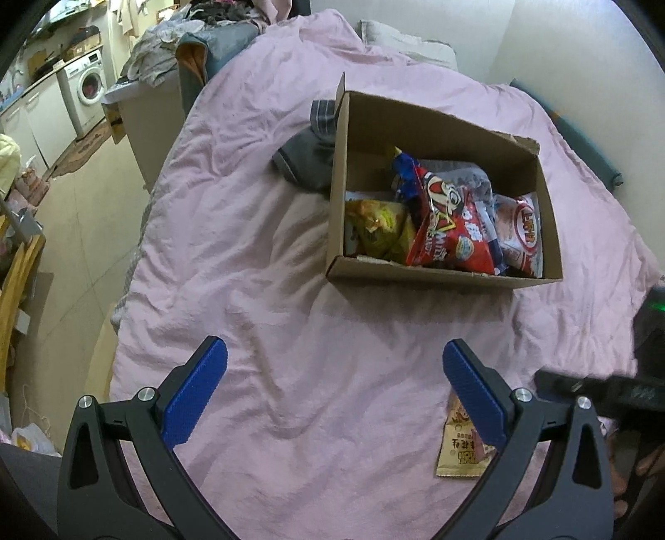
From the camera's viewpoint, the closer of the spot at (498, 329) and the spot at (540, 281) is the spot at (540, 281).
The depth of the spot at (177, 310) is 8.2 inches.
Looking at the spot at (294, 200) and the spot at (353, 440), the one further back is the spot at (294, 200).
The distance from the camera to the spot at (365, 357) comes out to 8.9 inches.
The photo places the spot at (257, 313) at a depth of 9.0 inches.
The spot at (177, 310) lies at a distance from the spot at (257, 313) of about 3.2 inches.
